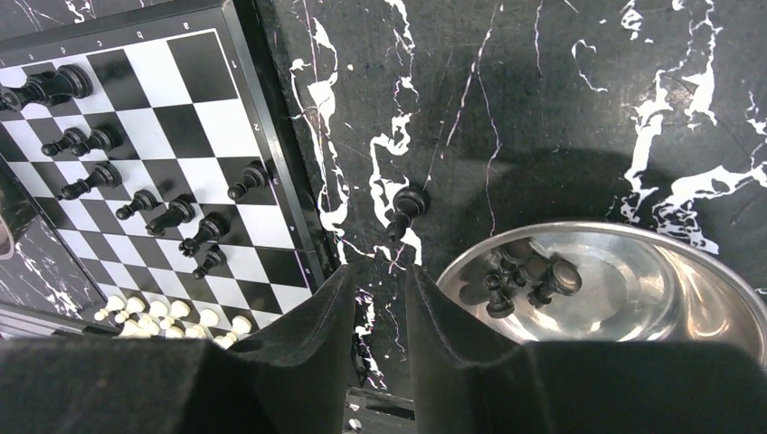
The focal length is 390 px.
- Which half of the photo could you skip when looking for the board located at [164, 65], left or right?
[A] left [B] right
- [B]
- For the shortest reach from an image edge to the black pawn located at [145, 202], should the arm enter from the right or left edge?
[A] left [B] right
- [A]
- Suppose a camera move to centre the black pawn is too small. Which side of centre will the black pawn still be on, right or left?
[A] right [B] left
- [B]
